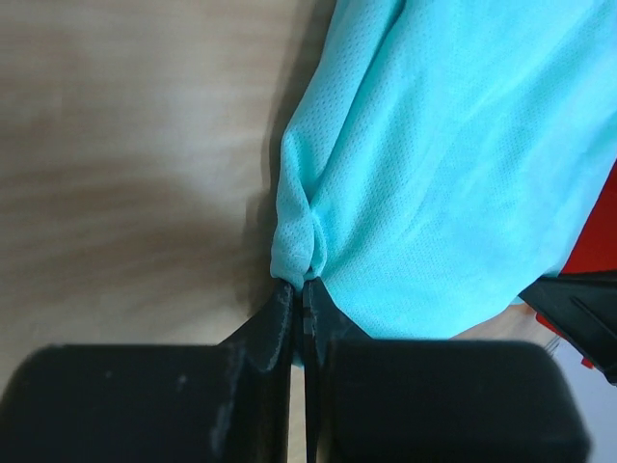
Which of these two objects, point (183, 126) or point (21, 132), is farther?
point (183, 126)

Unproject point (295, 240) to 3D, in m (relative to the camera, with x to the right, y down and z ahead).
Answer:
(-0.005, 0.002, 0.130)

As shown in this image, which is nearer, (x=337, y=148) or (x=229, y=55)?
(x=229, y=55)

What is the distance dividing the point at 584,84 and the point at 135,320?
0.227m

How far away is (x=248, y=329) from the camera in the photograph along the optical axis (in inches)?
3.52

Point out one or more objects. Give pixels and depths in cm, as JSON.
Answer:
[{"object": "cloth", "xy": [453, 165], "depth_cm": 16.7}]

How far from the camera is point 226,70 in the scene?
0.102m

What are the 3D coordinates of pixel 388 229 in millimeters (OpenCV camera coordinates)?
(30, -2, 147)

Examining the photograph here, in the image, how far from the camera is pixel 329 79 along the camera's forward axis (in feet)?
0.386

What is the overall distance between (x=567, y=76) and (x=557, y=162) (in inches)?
1.80

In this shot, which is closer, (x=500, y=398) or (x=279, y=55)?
(x=500, y=398)

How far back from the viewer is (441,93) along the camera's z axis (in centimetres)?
14.2

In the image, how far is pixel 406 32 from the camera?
122 millimetres

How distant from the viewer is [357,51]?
0.383 feet

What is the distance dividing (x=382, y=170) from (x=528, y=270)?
0.483 feet

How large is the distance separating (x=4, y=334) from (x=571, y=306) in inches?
12.31

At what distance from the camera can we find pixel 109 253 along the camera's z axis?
0.103 meters

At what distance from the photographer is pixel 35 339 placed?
0.329ft
